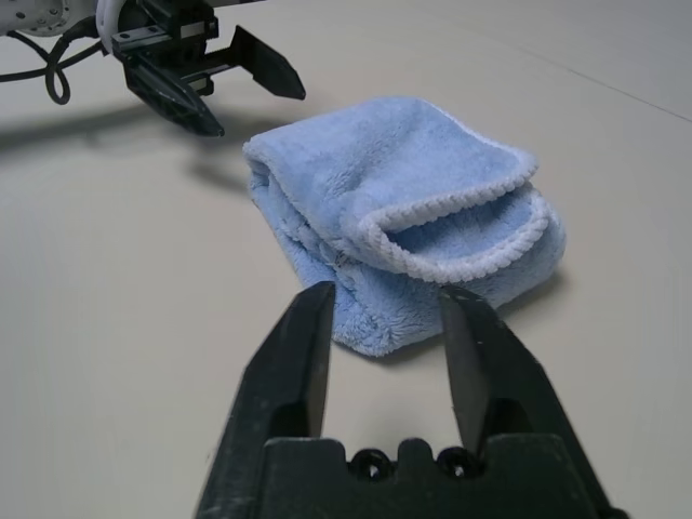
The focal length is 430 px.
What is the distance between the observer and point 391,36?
559 mm

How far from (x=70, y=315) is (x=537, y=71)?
1.639 feet

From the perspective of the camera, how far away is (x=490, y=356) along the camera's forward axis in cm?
8.9

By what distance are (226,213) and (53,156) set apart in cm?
17.5

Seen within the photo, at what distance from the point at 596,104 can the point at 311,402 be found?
0.448m

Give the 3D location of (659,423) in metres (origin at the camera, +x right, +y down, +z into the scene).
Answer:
(0.135, 0.069, 0.179)

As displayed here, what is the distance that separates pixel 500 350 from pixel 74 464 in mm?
172

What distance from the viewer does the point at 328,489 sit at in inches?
2.30

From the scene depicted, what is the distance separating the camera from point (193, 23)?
0.999 feet

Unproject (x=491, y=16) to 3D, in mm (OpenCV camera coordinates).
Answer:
(226, -368, 637)

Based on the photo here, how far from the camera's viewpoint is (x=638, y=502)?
158 millimetres

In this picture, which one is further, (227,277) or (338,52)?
(338,52)

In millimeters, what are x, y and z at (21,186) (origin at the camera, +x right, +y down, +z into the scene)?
(-236, -55, 311)

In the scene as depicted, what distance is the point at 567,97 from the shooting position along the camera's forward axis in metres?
0.418

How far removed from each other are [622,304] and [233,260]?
21.7 cm

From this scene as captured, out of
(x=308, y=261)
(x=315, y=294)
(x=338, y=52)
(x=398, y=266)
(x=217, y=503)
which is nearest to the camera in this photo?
(x=217, y=503)

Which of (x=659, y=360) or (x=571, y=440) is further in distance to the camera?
(x=659, y=360)

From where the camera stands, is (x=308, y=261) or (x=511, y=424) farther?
(x=308, y=261)

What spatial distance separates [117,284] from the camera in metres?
0.238

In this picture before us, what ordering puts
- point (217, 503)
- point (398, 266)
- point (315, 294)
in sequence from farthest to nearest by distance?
1. point (398, 266)
2. point (315, 294)
3. point (217, 503)

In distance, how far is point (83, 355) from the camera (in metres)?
0.205

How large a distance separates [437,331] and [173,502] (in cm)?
13.0

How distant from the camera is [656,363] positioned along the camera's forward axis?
200 mm
